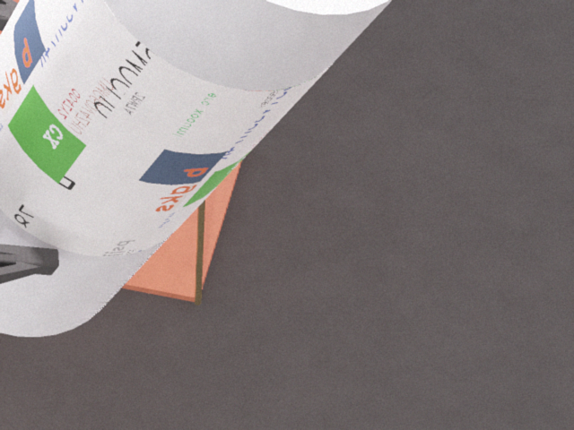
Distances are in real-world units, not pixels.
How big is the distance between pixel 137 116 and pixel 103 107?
0.036 ft

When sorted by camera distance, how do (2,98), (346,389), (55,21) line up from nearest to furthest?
(55,21), (2,98), (346,389)

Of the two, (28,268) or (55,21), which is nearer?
(55,21)

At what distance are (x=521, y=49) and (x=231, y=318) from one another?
73.0 cm

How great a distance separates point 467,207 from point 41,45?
1.599 m

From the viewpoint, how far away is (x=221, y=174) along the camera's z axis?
1.471 ft

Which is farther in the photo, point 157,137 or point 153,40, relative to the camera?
point 157,137

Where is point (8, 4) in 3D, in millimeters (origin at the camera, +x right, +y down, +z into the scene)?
(-100, -75, 503)

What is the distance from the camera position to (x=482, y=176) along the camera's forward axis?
2022mm

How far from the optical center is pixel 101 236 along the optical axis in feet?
1.524

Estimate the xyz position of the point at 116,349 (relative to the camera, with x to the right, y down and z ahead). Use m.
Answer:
(-0.214, 0.169, 1.759)

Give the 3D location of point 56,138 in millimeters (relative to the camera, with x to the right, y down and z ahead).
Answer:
(-70, -23, 428)

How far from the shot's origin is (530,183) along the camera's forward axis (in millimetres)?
2020

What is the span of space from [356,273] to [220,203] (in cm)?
21.6

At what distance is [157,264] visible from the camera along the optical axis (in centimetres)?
185.1

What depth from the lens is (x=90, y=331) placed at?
1777mm

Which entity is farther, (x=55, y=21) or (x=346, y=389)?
(x=346, y=389)

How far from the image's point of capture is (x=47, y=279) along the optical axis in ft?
1.622

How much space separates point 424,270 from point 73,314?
4.547ft

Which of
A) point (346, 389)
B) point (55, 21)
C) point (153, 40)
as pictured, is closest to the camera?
point (153, 40)

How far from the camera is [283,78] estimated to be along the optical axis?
1.275ft

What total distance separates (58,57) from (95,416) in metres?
1.323

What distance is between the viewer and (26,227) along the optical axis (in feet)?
1.538
